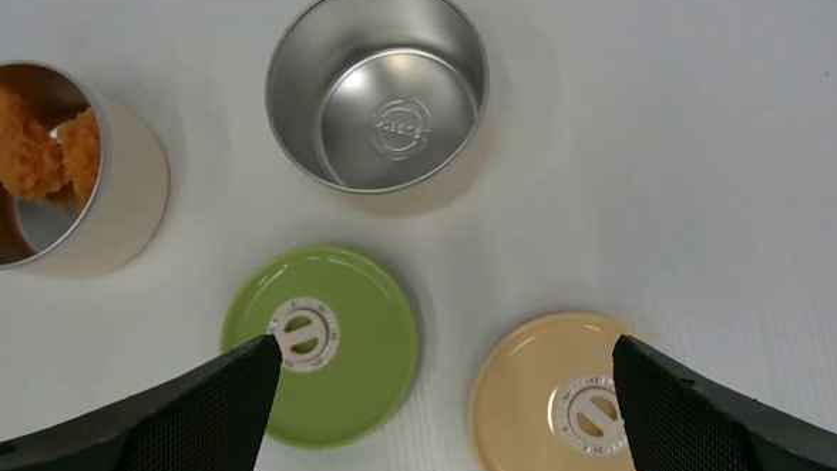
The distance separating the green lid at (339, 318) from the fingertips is 18.2 centimeters.
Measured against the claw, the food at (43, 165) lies left.
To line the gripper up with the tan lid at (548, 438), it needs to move 5.4 centimeters right.
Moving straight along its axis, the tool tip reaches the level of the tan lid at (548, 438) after 4.3 centimeters.
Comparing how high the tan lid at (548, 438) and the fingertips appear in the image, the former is lower.
